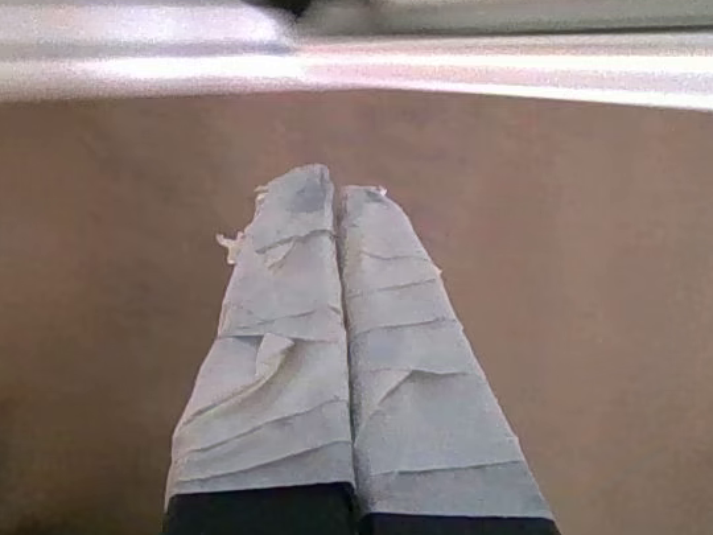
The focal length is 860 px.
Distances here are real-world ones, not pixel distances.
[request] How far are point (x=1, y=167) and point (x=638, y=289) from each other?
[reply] Around 86 cm
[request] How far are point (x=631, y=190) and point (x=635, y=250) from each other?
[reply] Around 8 cm
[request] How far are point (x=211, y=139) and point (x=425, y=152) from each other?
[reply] Around 26 cm
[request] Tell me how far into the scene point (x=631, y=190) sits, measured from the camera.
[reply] Around 118 cm
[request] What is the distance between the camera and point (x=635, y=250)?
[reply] Around 120 cm
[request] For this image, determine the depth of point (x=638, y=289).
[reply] Around 122 cm
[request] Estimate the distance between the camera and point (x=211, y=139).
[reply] Around 82 cm
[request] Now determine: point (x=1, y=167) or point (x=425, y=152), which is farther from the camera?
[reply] Point (x=425, y=152)
